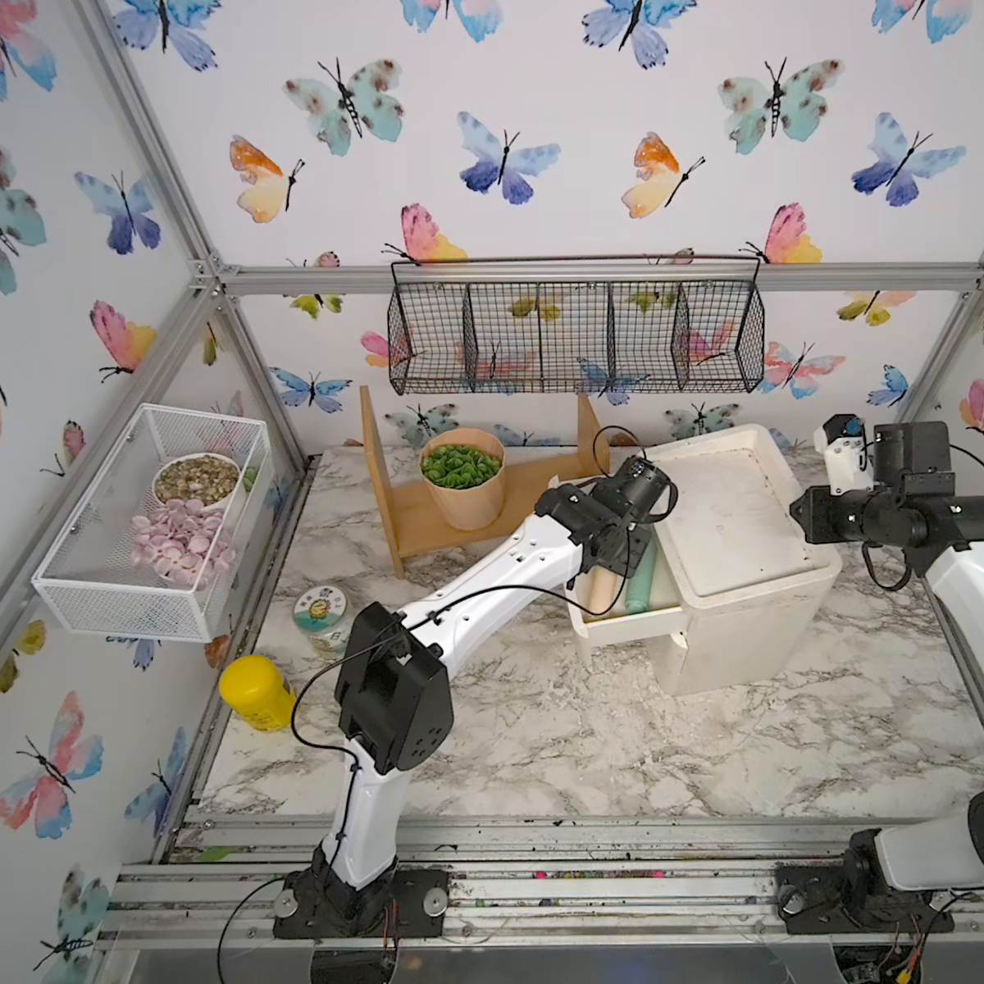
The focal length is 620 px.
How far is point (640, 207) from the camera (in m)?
0.91
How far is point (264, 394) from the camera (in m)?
1.10
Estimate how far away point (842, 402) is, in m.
1.17
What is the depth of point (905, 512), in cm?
57.0
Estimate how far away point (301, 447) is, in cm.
123.4
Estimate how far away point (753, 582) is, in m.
0.75
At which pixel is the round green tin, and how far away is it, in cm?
(320, 608), 92.4 cm
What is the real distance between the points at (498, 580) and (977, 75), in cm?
86.7
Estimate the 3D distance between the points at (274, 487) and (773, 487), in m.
0.92
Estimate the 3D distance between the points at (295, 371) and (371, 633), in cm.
77.9
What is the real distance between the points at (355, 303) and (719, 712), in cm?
86.8
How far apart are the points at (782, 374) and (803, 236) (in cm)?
26.1
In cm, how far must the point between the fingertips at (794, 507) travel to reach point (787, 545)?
5.4
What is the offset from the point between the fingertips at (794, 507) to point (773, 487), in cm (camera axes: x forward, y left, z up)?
4.8, 1.0, 2.8
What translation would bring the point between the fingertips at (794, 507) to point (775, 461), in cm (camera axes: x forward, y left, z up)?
4.3, 1.0, 6.4
